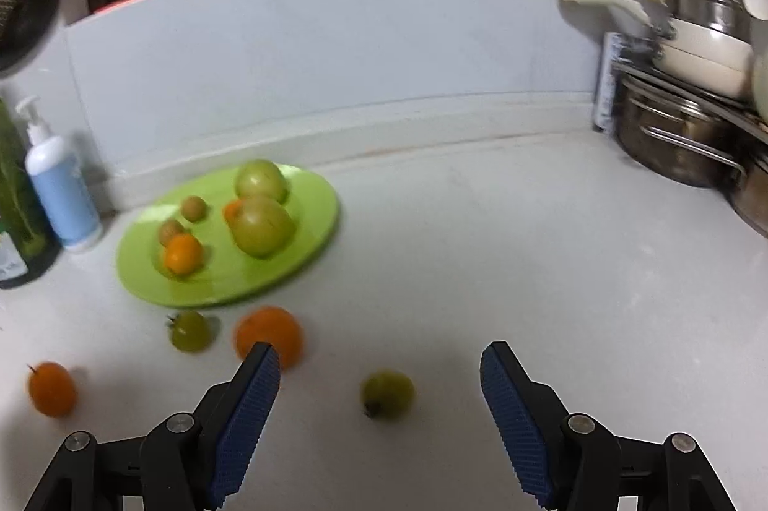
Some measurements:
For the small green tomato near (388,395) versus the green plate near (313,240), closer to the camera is the small green tomato.
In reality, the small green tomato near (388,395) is 3 cm wide.
